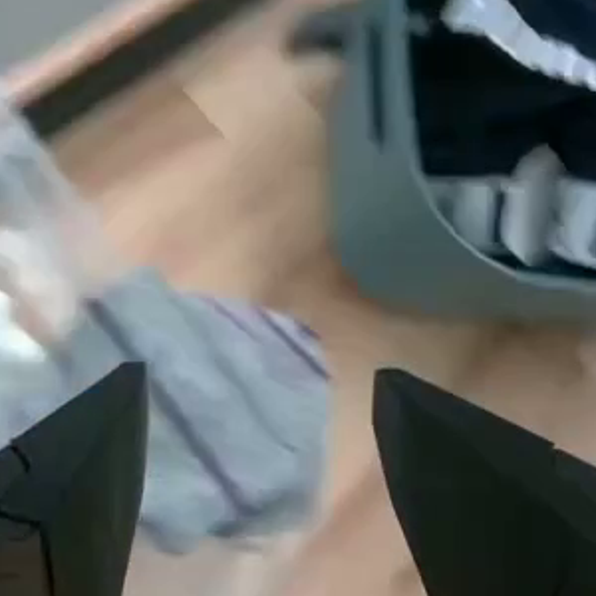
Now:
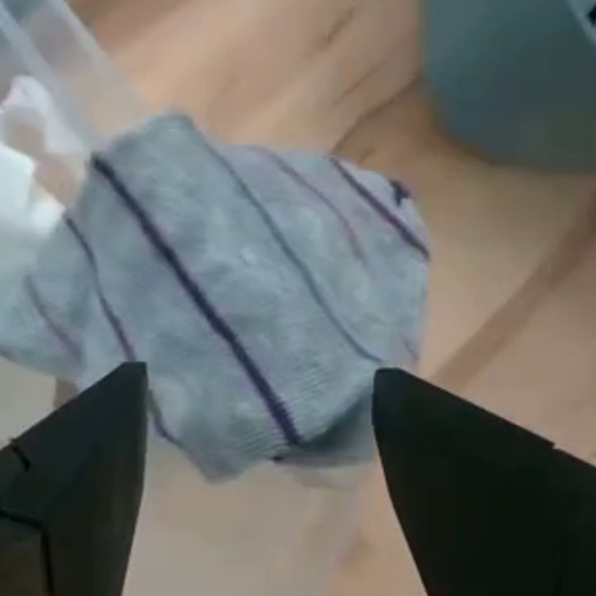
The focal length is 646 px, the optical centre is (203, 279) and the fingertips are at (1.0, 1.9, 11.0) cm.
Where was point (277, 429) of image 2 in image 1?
[225, 502]
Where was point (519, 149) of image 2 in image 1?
[407, 302]
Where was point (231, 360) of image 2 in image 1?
[187, 451]
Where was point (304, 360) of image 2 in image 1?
[246, 448]
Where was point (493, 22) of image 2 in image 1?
[377, 203]
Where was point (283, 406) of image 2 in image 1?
[230, 483]
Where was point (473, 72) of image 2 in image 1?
[366, 240]
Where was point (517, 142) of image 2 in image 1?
[405, 296]
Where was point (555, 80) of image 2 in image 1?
[422, 248]
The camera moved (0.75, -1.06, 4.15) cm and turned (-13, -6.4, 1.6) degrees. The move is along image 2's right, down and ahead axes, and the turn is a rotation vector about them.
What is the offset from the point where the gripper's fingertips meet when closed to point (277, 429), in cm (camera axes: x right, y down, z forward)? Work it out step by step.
Match in image 1: (225, 502)
Lens distortion: small
With the camera's turn undone = (225, 502) rotated by (13, 6.4, -1.6) degrees = (299, 347)
Parallax in y = 347 - 429 = -82 px
Pixels from centre = 347 - 279 = 68 px
Depth = (focal length * move down - pixels from centre * move ahead) / parallax = (646 * (-1.06) - 68 * 4.15) / (-82) = (-684.76 - 282.2) / (-82) = -966.96 / (-82) = 11.8 cm
Right of the camera = (x - centre x) * depth / focal length = (277 - 203) * 11.8 / 646 = 1.4 cm
Down from the camera = (y - centre y) * depth / focal length = (429 - 279) * 11.8 / 646 = 2.7 cm
From the fingertips = (right, down, depth) - fingertips = (1.4, 2.7, 11.8) - (1.0, 1.9, 11.0) = (0.4, 0.8, 0.8) cm
Between the fingers? maybe
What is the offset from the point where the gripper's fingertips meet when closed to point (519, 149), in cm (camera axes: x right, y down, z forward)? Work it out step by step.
Match in image 1: (407, 302)
Lens distortion: small, but the shift is too small to rely on once the turn is undone
Estimated depth: about 25.3 cm
Right of the camera = (x - centre x) * depth / focal length = (519 - 203) * 25.3 / 646 = 12.4 cm
Down from the camera = (y - centre y) * depth / focal length = (149 - 279) * 25.3 / 646 = -5.1 cm
From the fingertips = (right, down, depth) - fingertips = (12.4, -5.1, 25.3) - (1.0, 1.9, 11.0) = (11.4, -7.0, 14.3) cm
Between the fingers? no
